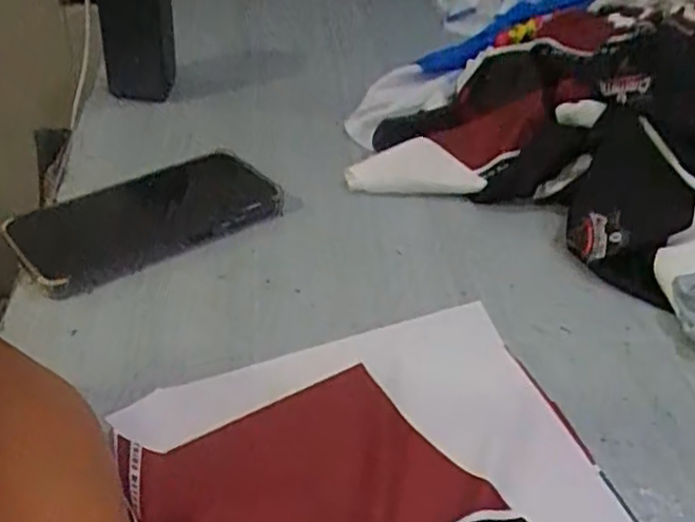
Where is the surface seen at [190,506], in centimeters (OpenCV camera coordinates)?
(-6.8, 10.6, 30.9)

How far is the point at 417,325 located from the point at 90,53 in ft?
1.334

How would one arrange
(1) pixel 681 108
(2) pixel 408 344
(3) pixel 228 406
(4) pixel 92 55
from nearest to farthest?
(3) pixel 228 406 < (2) pixel 408 344 < (1) pixel 681 108 < (4) pixel 92 55

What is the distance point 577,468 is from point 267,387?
161 mm

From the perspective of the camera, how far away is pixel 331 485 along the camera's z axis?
1.069ft

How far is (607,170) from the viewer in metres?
0.479

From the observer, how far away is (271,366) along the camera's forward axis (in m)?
0.385

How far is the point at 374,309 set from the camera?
433mm

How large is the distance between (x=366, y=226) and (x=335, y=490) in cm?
22.5

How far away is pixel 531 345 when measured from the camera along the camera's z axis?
418mm

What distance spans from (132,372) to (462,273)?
0.213m

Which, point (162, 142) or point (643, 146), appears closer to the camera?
point (643, 146)

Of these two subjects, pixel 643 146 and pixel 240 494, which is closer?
pixel 240 494

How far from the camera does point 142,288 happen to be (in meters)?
0.435

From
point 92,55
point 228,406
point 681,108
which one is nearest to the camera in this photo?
point 228,406

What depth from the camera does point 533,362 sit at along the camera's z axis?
15.86 inches

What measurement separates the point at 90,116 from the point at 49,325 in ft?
0.921

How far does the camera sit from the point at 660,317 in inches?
16.81

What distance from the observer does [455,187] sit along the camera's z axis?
53.3 cm

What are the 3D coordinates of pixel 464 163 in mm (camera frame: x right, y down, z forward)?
(92, -76, 559)

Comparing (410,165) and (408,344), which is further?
(410,165)

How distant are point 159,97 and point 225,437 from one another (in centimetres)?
40.6

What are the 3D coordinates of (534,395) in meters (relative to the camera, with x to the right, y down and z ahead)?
(0.100, 0.072, 0.379)
